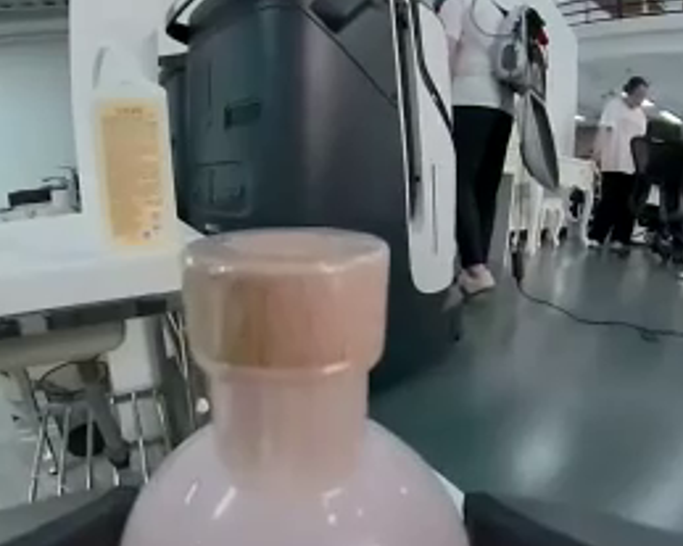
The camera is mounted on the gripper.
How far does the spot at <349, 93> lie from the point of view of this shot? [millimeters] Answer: 806 mm.
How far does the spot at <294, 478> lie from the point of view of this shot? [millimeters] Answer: 60 mm.
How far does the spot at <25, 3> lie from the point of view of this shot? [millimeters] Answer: 2651 mm.
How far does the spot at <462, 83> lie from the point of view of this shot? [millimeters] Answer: 1648 mm.
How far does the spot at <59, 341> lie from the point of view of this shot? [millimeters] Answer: 437 mm.
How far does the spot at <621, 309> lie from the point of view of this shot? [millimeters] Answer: 1774 mm.
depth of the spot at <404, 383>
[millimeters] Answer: 1106 mm.
